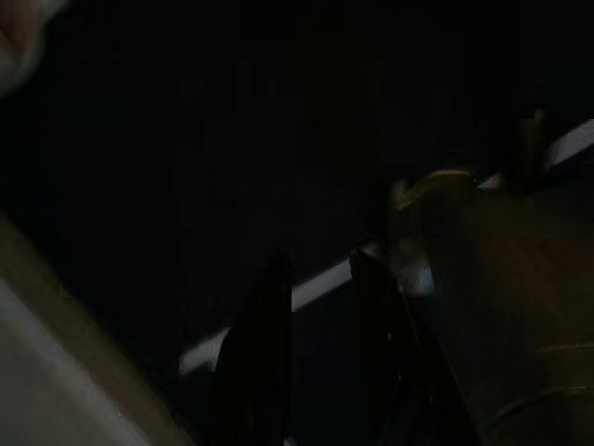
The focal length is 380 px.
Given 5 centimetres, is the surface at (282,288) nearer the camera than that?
No.
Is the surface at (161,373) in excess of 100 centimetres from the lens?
No.
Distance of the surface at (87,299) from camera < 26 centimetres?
No.
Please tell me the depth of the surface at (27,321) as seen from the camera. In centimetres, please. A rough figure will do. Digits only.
64
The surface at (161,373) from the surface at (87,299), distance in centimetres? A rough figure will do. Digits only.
18
